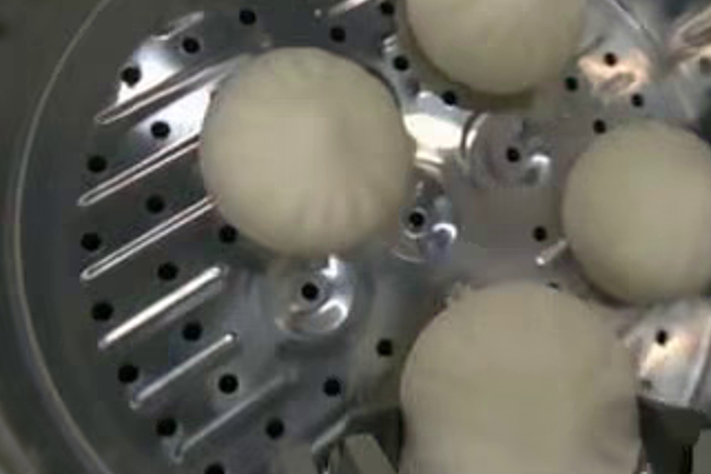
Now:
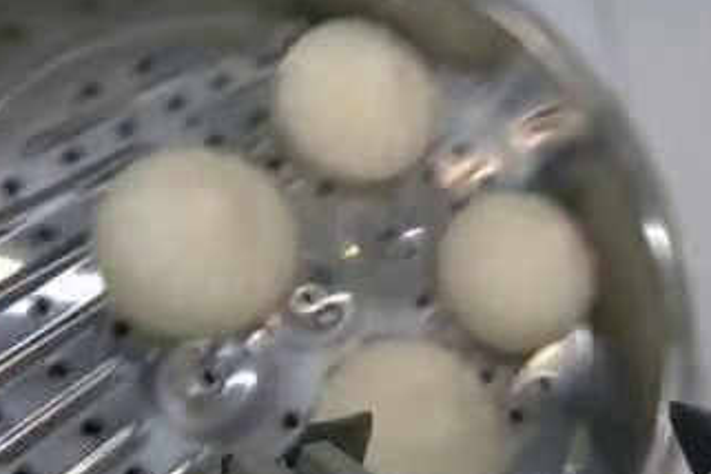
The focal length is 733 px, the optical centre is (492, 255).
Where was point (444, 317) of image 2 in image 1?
[561, 257]
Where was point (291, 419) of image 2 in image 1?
[385, 347]
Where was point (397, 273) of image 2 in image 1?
[518, 201]
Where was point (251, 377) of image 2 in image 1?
[348, 303]
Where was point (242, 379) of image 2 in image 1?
[339, 304]
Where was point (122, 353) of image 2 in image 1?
[228, 259]
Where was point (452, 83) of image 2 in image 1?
out of view
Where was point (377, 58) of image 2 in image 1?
out of view
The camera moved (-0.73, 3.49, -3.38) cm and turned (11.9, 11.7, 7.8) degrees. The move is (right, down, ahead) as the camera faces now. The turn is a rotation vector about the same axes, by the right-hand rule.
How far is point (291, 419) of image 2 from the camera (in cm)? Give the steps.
Match in image 1: (385, 347)
Lens distortion: small
With the camera's turn undone = (385, 347) rotated by (-11.9, -11.7, -7.8) degrees = (241, 544)
Shift in y = 544 - 419 = 125 px
Pixels from centre = 544 - 255 = 289 px
Depth = (focal length * move down - pixels from centre * move ahead) / shift = (733 * 3.49 - 289 * (-3.38)) / 125 = (2558.17 - (-976.82)) / 125 = 3534.99 / 125 = 28.3 cm
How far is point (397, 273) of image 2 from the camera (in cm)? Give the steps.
Match in image 1: (518, 201)
Lens distortion: small
With the camera's turn undone = (518, 201) rotated by (-11.9, -11.7, -7.8) degrees = (370, 362)
Shift in y = 362 - 273 = 89 px
Pixels from centre = 362 - 255 = 107 px
Depth = (focal length * move down - pixels from centre * move ahead) / shift = (733 * 3.49 - 107 * (-3.38)) / 89 = (2558.17 - (-361.66)) / 89 = 2919.83 / 89 = 32.8 cm
